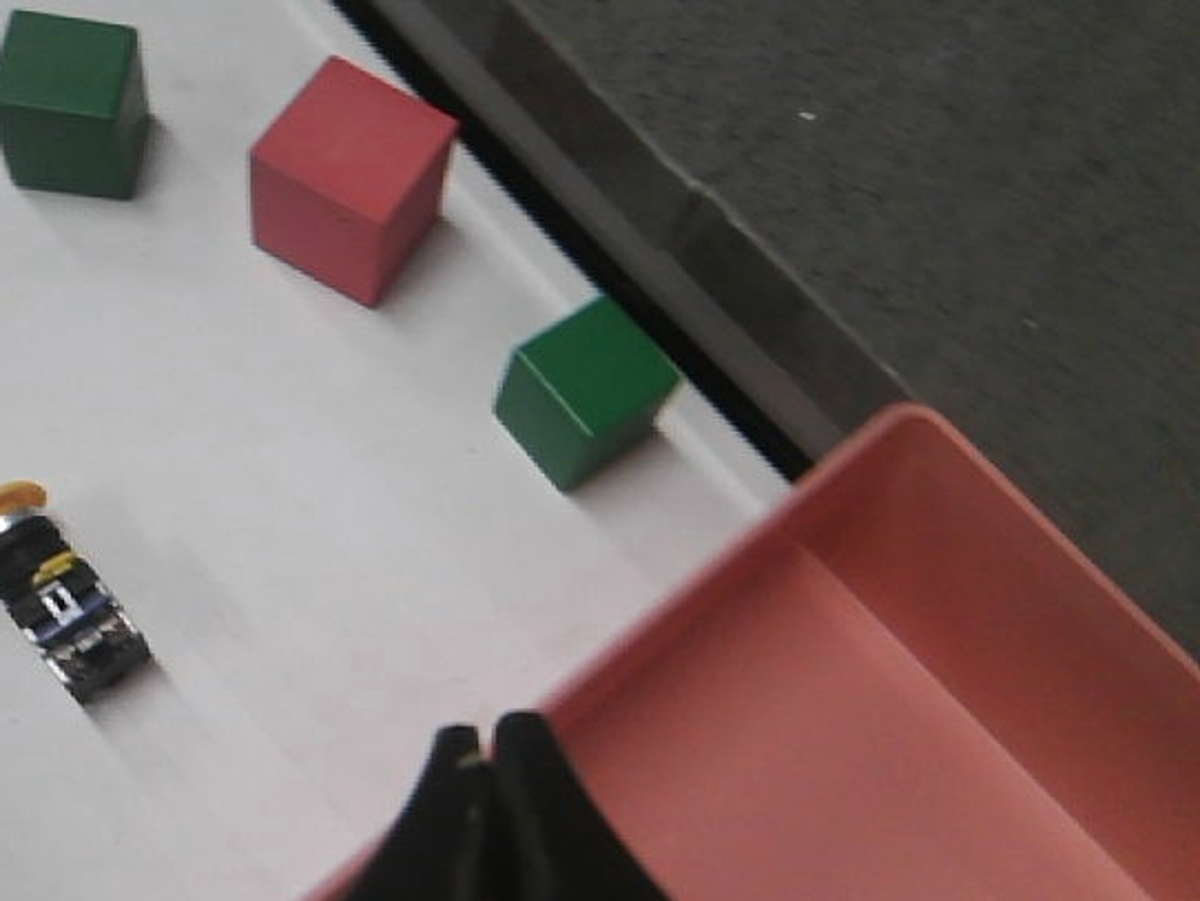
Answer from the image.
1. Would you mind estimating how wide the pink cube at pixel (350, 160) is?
Roughly 7.4 centimeters.
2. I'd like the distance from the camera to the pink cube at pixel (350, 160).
About 39.4 centimeters.
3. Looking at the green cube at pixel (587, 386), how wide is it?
Roughly 6.1 centimeters.
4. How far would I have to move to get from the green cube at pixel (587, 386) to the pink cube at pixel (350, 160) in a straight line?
Somewhere around 11.9 centimeters.
